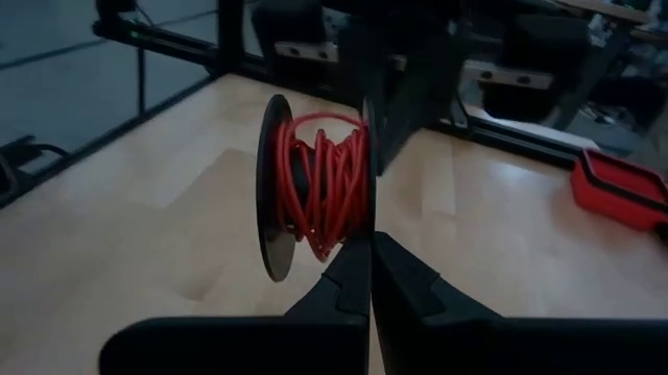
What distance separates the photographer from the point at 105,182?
33.9cm

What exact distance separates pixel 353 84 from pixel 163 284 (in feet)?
0.690

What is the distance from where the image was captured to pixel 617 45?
6.596 feet

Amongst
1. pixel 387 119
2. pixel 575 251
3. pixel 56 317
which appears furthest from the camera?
pixel 575 251

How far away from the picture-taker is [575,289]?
1.158 ft

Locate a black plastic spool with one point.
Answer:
(314, 188)

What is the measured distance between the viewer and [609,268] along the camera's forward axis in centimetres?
39.2

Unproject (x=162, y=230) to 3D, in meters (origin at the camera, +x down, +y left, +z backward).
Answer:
(0.038, 0.159, -0.307)

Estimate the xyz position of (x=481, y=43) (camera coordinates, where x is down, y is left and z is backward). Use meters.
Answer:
(-0.080, -0.080, -0.185)

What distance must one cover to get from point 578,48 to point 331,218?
6.13 inches

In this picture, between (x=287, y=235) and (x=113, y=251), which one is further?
(x=113, y=251)

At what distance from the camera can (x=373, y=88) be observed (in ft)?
0.605

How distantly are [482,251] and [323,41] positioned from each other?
11.21 inches

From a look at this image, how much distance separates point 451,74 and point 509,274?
0.836ft

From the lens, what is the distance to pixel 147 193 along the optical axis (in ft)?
1.112

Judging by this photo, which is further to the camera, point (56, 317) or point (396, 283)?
point (56, 317)

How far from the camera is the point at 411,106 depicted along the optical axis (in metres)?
0.175

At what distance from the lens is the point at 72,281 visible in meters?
0.251
